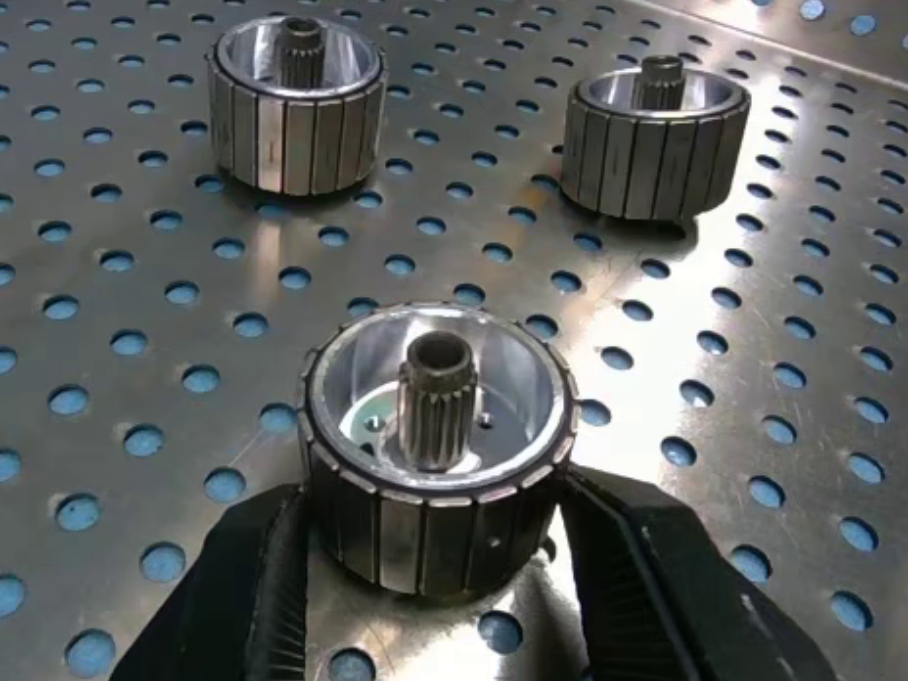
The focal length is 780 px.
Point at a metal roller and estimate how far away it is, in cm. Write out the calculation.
Position in the image: (654, 132)
Edge pixels: (565, 129), (740, 146)
Size in pixels = √((740 - 565)² + (146 - 129)²) = 176 px
True size ≈ 3.8 cm
Distance = focal length · true size / size in pixels = 780 · 3.8 / 176 = 16.8 cm
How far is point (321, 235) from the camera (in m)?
0.172
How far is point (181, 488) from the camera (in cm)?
12.3
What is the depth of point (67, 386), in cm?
13.5
